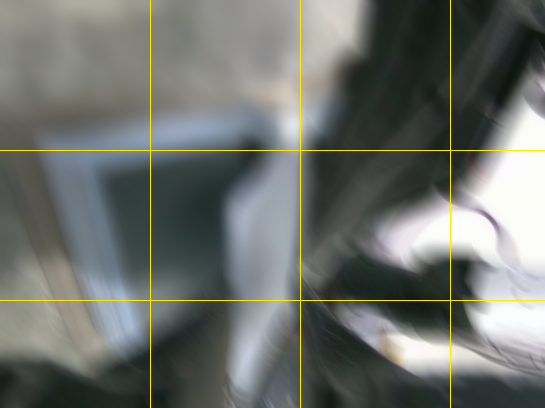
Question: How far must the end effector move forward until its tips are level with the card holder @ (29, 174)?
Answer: Estimated 1.0 inches.

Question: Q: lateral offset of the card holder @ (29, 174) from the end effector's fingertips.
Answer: My estimate is 3.2 inches to the left.

